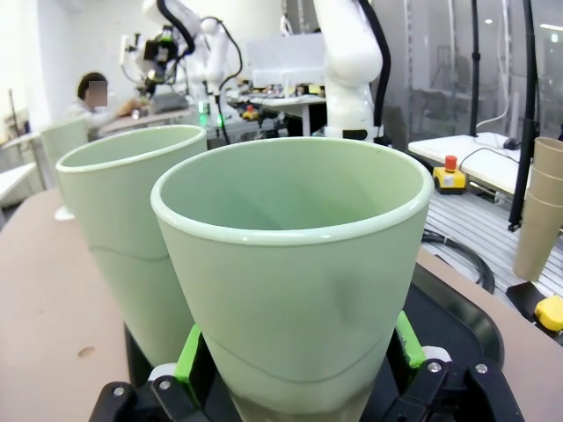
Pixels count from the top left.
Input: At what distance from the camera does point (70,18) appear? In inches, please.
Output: 130.0 inches
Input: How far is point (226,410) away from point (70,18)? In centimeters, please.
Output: 531.2 centimeters
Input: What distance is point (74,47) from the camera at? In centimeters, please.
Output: 352.8 centimeters
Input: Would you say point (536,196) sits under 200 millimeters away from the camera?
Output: No
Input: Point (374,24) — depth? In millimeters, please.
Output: 551 millimeters
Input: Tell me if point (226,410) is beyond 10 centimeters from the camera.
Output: Yes
